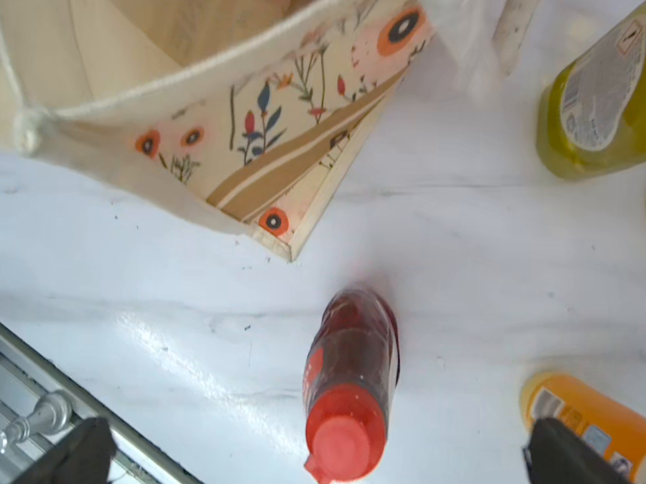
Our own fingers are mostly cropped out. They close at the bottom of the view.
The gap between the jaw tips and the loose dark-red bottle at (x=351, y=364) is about 10.3 centimeters.
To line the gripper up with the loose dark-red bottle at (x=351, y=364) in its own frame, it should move 1.3 centimeters right and 6.1 centimeters down.
